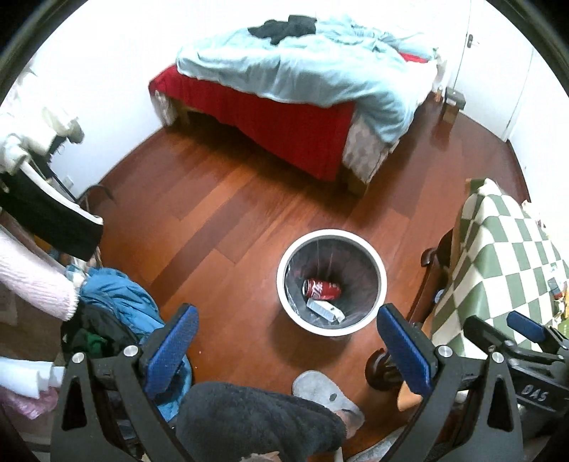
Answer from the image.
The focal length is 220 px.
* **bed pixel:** [302, 82]
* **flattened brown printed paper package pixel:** No flattened brown printed paper package visible.
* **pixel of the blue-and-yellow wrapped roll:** Not in this picture.
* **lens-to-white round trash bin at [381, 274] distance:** 46 cm.
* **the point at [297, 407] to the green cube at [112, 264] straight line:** Not in the image.
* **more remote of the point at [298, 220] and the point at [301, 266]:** The point at [298, 220].
